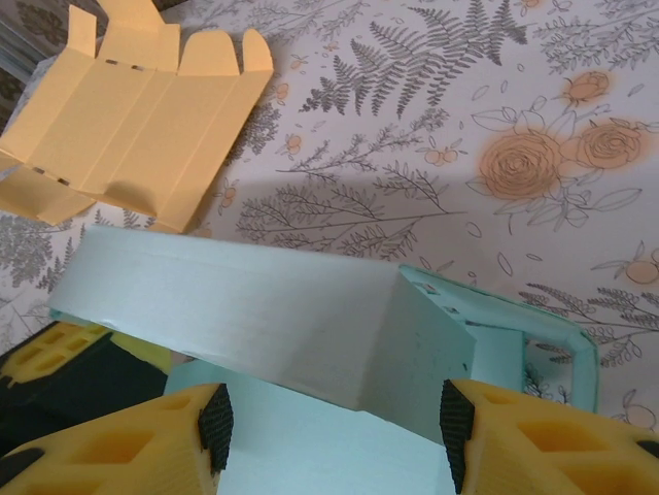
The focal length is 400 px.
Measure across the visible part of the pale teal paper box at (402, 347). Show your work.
True span ~ 22.1 cm
Edges: (82, 241), (593, 410)
Span in the image = sqrt((593 - 82)**2 + (410 - 241)**2) = 538 px
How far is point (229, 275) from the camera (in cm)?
12.8
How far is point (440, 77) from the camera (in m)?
0.260
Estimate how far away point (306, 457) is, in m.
0.202
